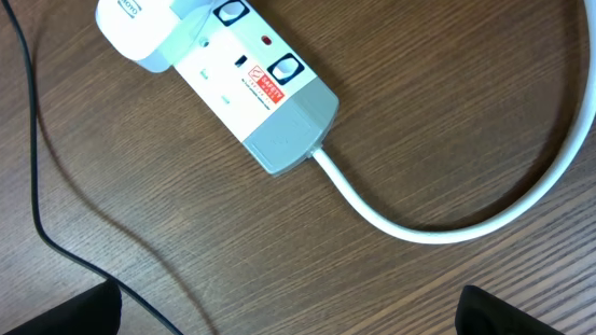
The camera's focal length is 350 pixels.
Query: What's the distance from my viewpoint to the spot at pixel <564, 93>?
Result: around 22.2 centimetres
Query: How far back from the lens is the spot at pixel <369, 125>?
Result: around 23.7 centimetres
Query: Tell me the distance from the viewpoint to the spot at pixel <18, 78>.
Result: around 27.4 centimetres
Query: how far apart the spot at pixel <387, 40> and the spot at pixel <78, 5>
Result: around 23.8 centimetres
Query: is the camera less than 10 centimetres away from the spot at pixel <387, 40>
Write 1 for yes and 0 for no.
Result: 0
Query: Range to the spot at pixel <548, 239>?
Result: around 22.0 centimetres
